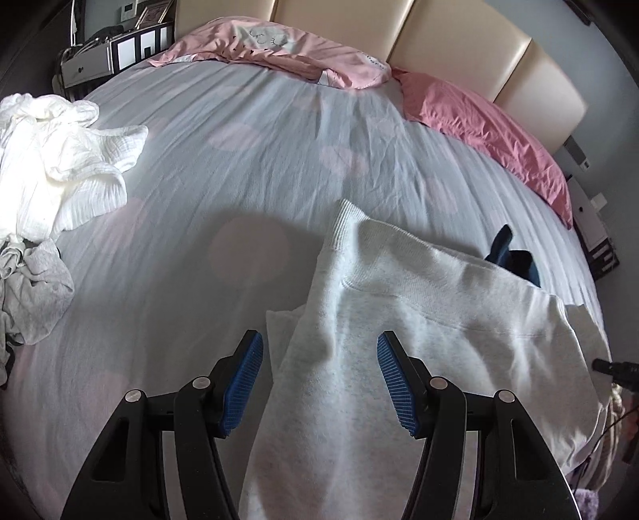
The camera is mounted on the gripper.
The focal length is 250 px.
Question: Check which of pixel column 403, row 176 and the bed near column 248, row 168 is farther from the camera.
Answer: pixel column 403, row 176

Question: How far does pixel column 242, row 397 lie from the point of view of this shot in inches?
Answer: 3.1 inches

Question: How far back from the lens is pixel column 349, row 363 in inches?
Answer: 6.0 inches

